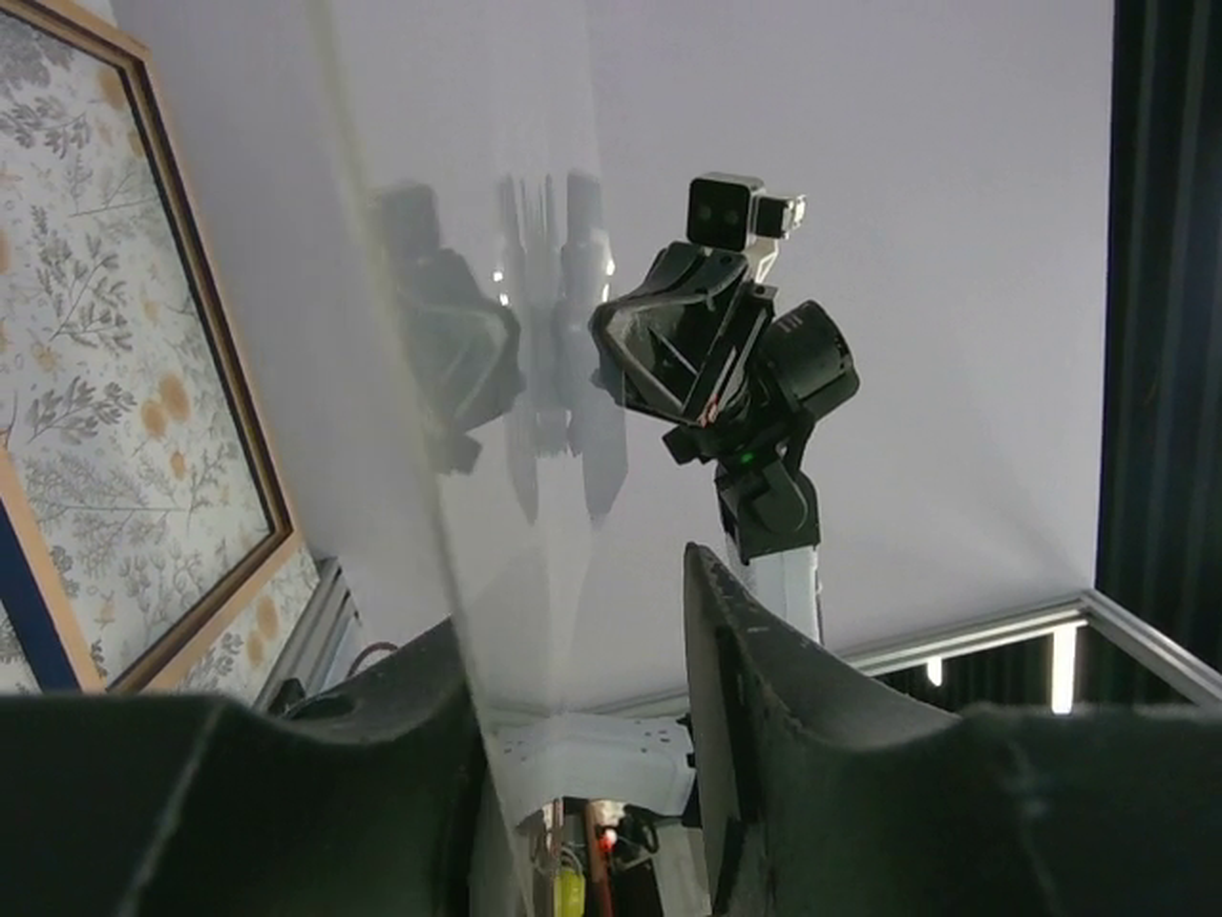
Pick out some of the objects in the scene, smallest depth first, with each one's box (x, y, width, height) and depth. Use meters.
wooden picture frame: [0, 0, 302, 692], 0.369 m
black curtain: [1098, 0, 124, 667], 2.186 m

